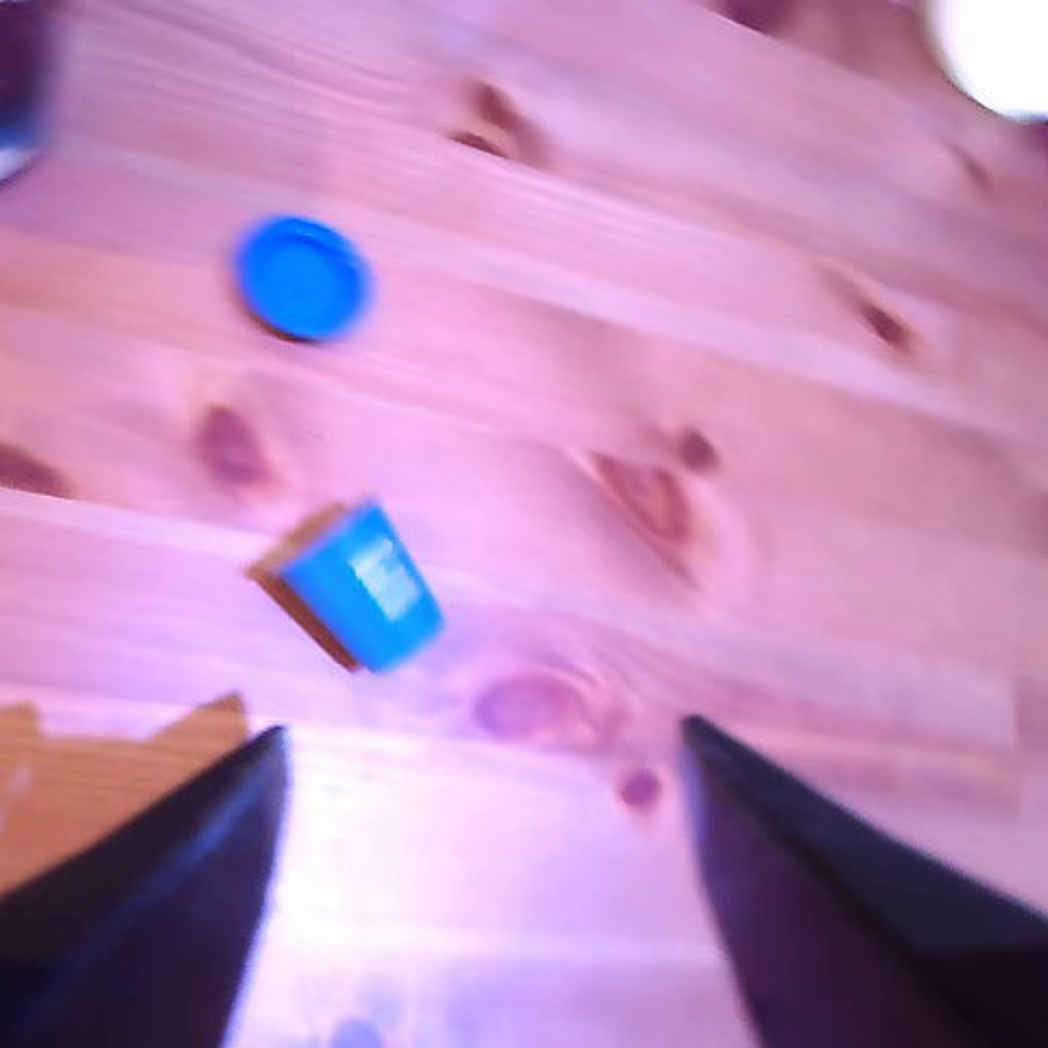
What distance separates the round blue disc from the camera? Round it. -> Close to 11 inches.
